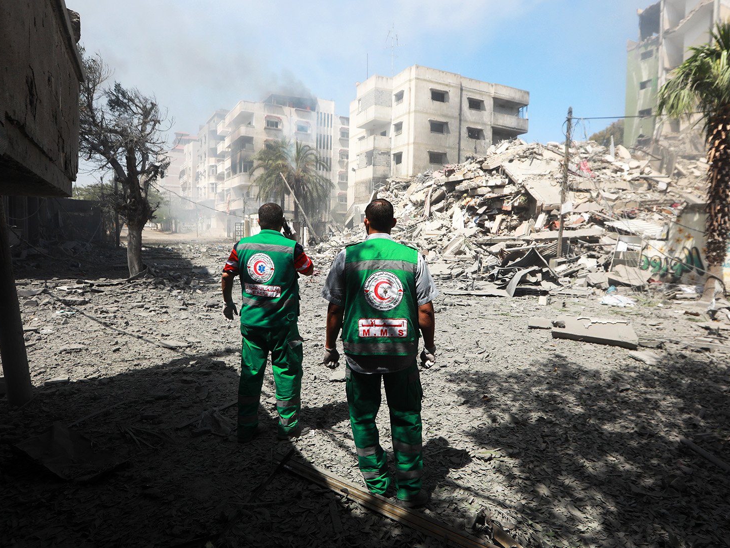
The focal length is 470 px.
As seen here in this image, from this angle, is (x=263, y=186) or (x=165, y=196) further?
(x=165, y=196)

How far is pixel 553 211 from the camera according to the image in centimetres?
1768

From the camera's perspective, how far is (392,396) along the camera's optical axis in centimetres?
267

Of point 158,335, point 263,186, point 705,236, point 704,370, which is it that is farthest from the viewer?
point 263,186

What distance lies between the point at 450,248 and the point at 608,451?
577 inches

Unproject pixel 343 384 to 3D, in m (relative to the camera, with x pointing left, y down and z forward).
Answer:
(0.21, 1.15, 4.99)

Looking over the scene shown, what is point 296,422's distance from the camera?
3642 millimetres

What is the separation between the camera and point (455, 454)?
3.39 meters

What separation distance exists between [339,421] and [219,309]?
6704 mm

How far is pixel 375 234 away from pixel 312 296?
9512mm

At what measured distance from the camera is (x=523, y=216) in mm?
19133

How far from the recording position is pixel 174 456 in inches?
133

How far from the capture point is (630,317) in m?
8.83

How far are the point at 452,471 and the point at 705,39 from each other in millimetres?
42750

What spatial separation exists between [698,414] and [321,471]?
3.35 m

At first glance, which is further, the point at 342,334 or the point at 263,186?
the point at 263,186

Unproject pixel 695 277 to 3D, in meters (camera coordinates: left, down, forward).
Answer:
(-9.50, 0.08, 12.89)

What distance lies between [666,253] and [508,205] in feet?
22.5

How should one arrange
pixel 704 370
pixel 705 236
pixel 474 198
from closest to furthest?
1. pixel 704 370
2. pixel 705 236
3. pixel 474 198

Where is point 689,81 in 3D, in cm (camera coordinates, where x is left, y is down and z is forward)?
(-703, -417, 970)

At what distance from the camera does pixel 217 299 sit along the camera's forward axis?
11505 mm

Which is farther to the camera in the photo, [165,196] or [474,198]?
[165,196]

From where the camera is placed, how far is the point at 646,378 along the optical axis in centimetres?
501
